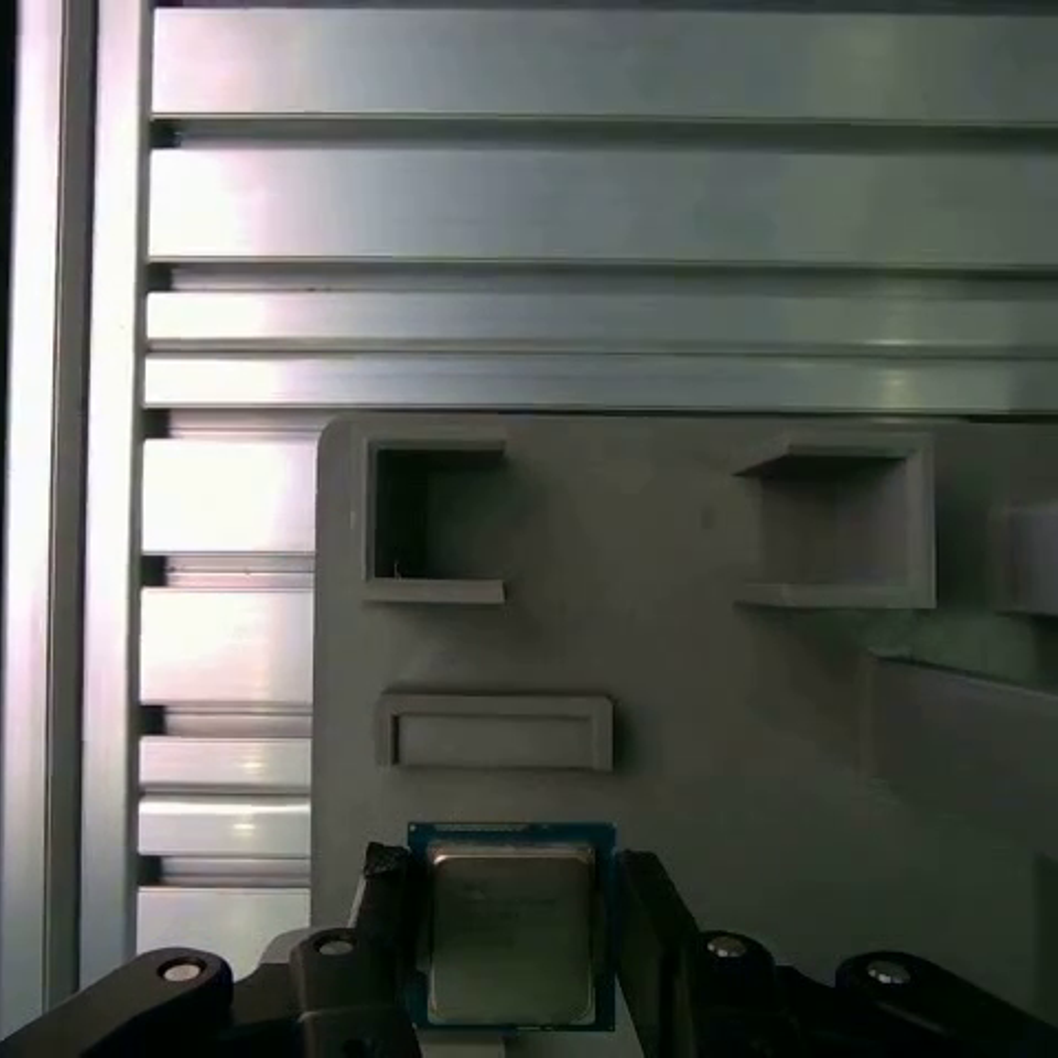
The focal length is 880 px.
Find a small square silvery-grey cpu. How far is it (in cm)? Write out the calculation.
Pixel: (514, 904)
Edge pixels: (433, 935), (591, 935)
Size in the image = 591 − 433 = 158 px
Physical size ≈ 2.7 cm
Distance from the camera = focal length × physical size / size in the image = 880 × 2.7 / 158 = 15.0 cm
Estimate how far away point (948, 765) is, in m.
0.189
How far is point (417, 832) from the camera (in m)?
0.154
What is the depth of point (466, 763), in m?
0.216
